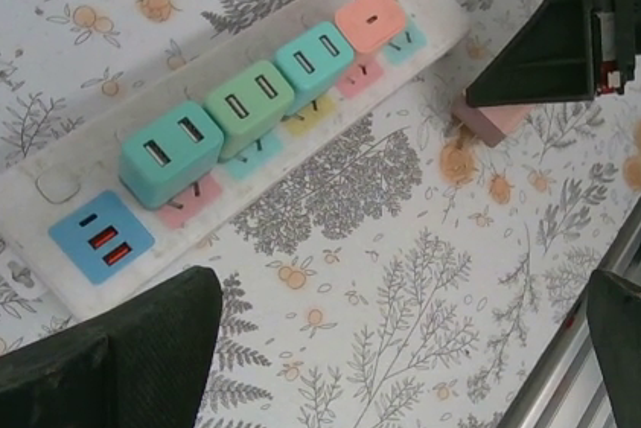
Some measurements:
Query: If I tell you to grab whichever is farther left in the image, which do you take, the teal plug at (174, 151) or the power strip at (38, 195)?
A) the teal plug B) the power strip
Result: B
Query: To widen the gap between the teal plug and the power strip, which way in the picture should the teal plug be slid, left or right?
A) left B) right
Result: B
